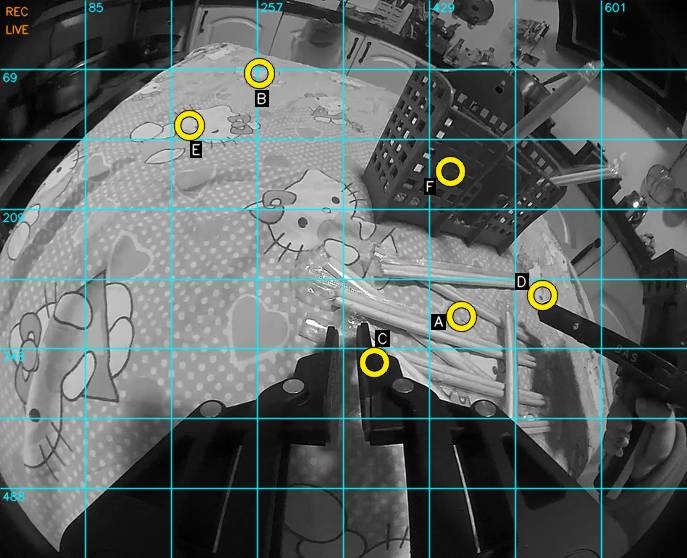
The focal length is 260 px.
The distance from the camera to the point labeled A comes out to 0.181 m.
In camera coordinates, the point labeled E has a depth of 0.194 m.
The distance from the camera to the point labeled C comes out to 0.096 m.
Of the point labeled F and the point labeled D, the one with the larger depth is the point labeled D.
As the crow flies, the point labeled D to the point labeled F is 0.214 m.
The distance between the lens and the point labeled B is 0.332 m.
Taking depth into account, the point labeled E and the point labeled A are 0.294 m apart.
